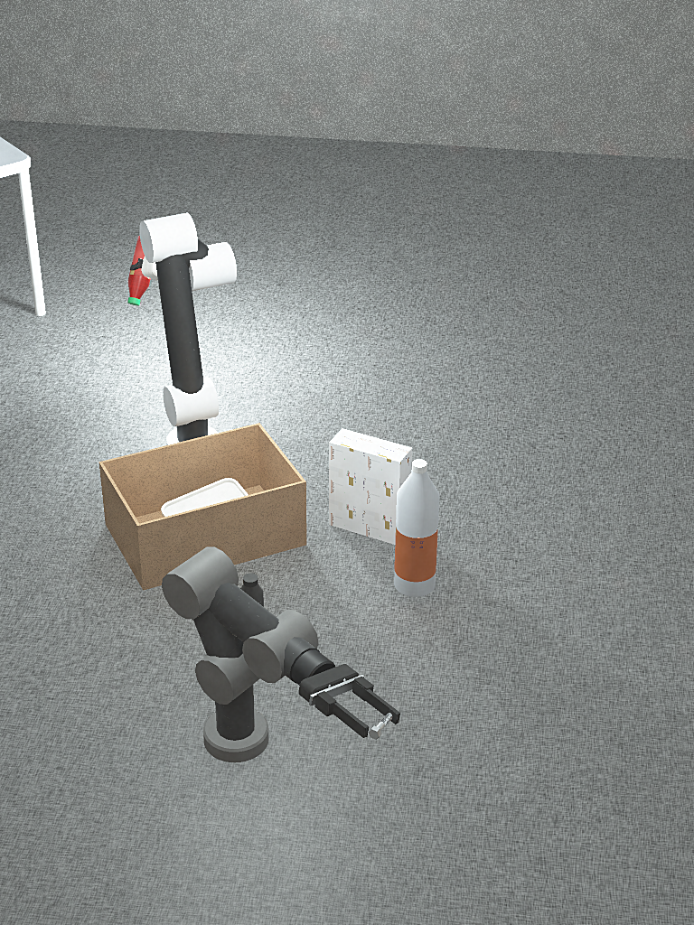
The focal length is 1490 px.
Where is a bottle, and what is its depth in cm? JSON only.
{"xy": [417, 533], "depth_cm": 306.0}
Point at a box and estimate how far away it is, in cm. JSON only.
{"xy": [366, 483], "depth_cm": 325.0}
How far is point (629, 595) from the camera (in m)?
3.16
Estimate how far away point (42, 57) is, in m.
5.24
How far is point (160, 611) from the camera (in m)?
3.11
